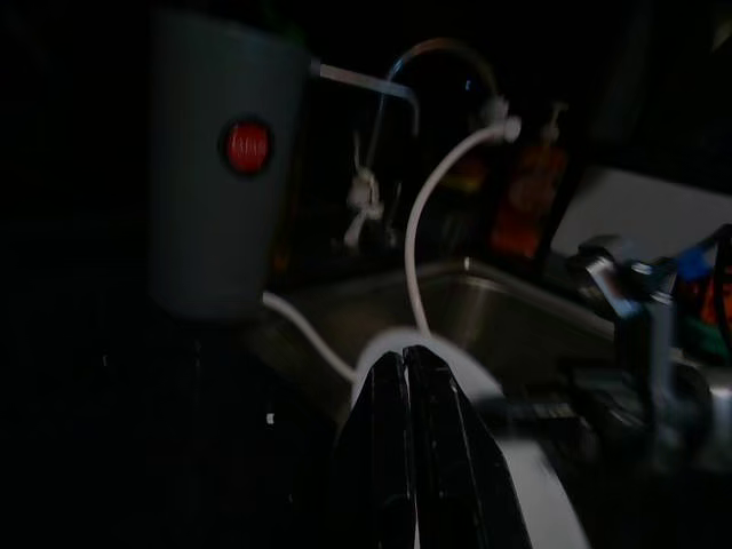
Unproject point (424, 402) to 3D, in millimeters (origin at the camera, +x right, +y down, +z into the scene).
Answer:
(10, 23, 83)

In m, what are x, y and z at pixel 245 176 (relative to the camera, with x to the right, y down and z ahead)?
(-0.098, -0.075, 0.366)

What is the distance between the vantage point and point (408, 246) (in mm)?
485

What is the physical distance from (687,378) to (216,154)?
1.091 feet

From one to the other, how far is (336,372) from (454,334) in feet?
0.931

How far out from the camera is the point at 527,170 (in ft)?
2.596

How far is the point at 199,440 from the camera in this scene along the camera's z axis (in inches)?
11.47

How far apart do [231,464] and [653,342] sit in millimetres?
242

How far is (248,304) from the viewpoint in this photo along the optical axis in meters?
0.429

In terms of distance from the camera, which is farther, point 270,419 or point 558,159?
point 558,159

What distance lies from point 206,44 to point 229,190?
0.340ft

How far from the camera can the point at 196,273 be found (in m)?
0.379

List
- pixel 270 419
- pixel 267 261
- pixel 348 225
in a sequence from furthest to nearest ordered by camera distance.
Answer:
pixel 348 225, pixel 267 261, pixel 270 419

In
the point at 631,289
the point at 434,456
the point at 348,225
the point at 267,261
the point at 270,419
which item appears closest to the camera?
the point at 434,456

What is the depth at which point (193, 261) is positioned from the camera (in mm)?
375

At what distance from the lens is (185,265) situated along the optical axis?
37.4cm

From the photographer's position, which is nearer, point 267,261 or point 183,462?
point 183,462

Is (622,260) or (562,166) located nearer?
(622,260)

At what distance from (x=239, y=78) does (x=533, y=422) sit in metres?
0.298

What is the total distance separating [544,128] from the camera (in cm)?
75.0

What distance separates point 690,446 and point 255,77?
35.3 cm

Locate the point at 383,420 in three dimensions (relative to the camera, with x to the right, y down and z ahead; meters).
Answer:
(0.002, 0.026, 0.079)

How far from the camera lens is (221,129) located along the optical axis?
0.343m
